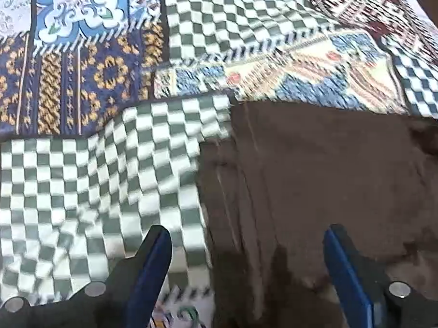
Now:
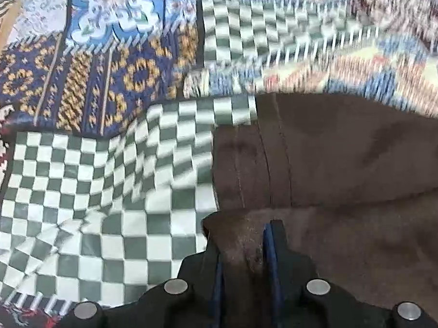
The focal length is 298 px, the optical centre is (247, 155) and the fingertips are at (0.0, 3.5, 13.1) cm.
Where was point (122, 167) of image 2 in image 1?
[104, 166]
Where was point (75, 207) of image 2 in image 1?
[66, 207]
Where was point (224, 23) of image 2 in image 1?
[187, 18]
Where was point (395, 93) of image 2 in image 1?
[347, 90]
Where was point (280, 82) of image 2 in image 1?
[241, 79]
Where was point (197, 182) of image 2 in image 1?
[179, 186]
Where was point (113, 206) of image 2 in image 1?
[102, 203]
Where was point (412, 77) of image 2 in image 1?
[363, 73]
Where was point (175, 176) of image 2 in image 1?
[158, 179]
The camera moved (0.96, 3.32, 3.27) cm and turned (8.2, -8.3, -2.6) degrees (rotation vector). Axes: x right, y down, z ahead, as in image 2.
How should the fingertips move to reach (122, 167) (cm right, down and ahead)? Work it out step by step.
Same point in image 1: (104, 166)
Lens distortion: noticeable, but triangulation still works here
With the camera's turn undone = (104, 166) rotated by (-8.2, 8.3, 2.6) degrees = (151, 202)
Disparity in y = 202 − 167 = 35 px
Pixels from centre = 202 − 155 = 47 px
Depth = (focal length × move down − pixels from centre × move ahead) / disparity = (298 × 3.32 − 47 × 3.27) / 35 = (989.36 − 153.69) / 35 = 835.67 / 35 = 23.9 cm
Right of the camera ≈ -10.7 cm
Down from the camera ≈ 1.0 cm
Offset = (right, down, depth) − fingertips = (-10.7, 1.0, 23.9) − (0.0, 3.5, 13.1) = (-10.7, -2.5, 10.8) cm
Between the fingers? no
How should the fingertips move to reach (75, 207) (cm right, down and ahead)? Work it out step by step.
Same point in image 1: (66, 207)
Lens distortion: too large to triangulate
Depth ≈ 22.9 cm
Right of the camera ≈ -15.1 cm
Down from the camera ≈ 4.6 cm
Offset = (right, down, depth) − fingertips = (-15.1, 4.6, 22.9) − (0.0, 3.5, 13.1) = (-15.1, 1.1, 9.8) cm
Between the fingers? no
